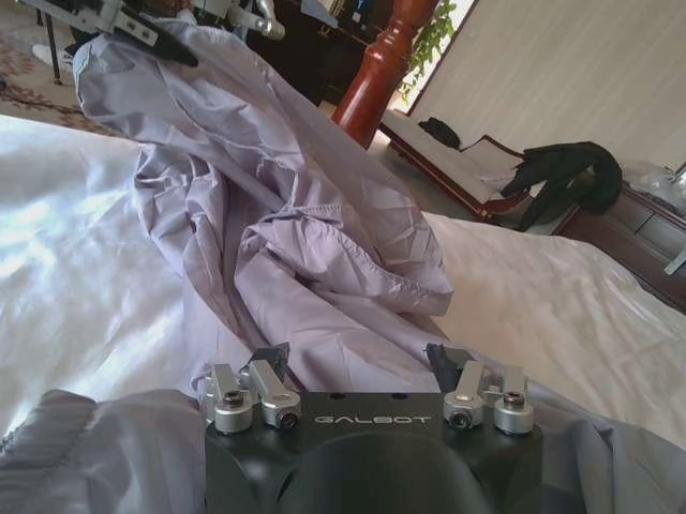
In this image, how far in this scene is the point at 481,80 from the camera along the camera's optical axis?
3.98 m

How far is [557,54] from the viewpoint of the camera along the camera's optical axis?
3.48 metres

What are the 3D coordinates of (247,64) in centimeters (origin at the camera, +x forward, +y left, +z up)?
(33.4, 7.2, 15.6)

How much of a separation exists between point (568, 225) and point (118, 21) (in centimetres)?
317.6

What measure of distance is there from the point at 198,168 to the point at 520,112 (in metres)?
3.92

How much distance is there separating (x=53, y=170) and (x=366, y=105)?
576 mm

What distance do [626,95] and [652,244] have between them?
50.64 inches

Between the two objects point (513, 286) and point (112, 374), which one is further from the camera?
point (513, 286)

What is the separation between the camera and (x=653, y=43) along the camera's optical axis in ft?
9.88

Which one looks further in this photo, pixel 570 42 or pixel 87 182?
pixel 570 42

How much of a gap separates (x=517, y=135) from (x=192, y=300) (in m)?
3.98

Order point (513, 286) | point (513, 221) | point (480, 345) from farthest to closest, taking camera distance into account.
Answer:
1. point (513, 221)
2. point (513, 286)
3. point (480, 345)

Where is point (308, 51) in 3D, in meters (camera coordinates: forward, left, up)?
(3.210, 0.226, 1.600)

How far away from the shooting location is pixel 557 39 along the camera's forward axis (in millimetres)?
3484

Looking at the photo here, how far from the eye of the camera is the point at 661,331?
1.01 meters

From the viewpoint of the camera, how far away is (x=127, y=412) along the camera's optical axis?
16.2cm

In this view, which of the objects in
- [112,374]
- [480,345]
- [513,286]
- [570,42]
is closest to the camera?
[112,374]

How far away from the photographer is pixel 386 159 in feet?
13.01

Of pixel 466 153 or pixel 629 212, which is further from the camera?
pixel 466 153

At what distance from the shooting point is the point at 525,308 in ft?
2.13

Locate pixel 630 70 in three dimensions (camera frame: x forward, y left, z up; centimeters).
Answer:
(309.6, -218.6, 141.5)

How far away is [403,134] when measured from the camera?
3695mm

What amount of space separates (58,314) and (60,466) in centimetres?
14.3
